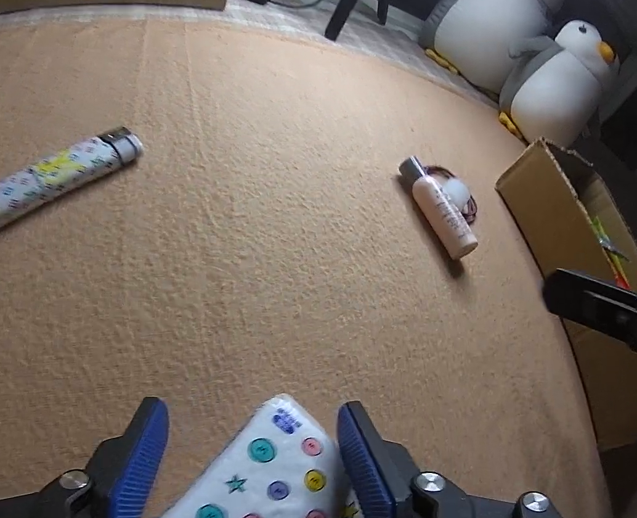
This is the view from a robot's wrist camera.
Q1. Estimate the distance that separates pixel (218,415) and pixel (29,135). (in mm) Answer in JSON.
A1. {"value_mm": 193}

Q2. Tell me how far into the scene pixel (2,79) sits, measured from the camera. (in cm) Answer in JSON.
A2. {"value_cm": 18.2}

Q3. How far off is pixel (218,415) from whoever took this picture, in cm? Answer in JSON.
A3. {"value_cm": 13.9}

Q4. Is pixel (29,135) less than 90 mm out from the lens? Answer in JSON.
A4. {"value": false}

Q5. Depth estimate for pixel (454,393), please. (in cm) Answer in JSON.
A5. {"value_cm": 19.5}

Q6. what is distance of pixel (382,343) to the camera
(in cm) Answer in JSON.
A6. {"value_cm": 19.1}

